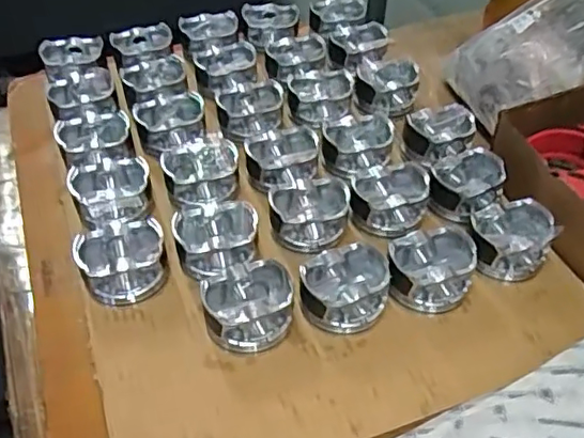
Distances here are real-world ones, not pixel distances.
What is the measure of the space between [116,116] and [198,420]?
15.13 inches

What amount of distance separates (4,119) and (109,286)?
350 mm

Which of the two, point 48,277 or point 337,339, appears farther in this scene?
point 48,277

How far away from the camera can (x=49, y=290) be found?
0.597m

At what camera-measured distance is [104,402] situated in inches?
20.67

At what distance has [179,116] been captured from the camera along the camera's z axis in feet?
2.409

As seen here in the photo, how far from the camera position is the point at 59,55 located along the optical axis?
0.817 meters

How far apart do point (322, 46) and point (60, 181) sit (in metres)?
0.385

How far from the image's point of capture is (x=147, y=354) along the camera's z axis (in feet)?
1.824

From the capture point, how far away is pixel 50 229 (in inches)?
26.69

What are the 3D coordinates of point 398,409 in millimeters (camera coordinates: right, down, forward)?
(90, 162, 524)

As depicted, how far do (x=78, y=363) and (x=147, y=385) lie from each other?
68mm

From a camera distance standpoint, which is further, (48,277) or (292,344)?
(48,277)

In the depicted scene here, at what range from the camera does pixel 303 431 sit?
1.650 ft

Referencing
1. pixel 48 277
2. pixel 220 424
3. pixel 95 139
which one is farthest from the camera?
pixel 95 139

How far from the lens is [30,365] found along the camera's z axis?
55.5cm

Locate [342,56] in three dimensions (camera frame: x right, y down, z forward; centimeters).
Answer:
(7.1, -22.8, 86.1)

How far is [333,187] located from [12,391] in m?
0.358

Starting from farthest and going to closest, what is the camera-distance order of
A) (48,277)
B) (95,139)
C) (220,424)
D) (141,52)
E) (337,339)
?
1. (141,52)
2. (95,139)
3. (48,277)
4. (337,339)
5. (220,424)

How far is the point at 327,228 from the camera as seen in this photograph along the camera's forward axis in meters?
0.633

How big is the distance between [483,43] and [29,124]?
593 mm

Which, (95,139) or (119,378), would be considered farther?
(95,139)

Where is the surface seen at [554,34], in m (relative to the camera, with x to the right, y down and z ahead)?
(0.311, -0.219, 0.731)
